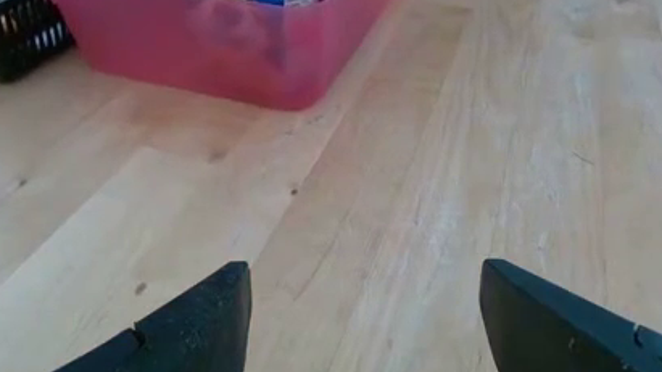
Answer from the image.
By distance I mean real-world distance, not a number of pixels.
**distance from the spot at pixel (x=429, y=4) to the spot at pixel (x=440, y=306)?**
30.4 cm

**From the camera's point of view, which is nearer: the spot at pixel (x=229, y=47) or the spot at pixel (x=392, y=363)?**
The spot at pixel (x=392, y=363)

**Hey, which is nearer the camera, the spot at pixel (x=435, y=150) or the spot at pixel (x=429, y=4)?**
The spot at pixel (x=435, y=150)

**Tell me the distance between the camera and the spot at pixel (x=617, y=181).**
26.6 cm

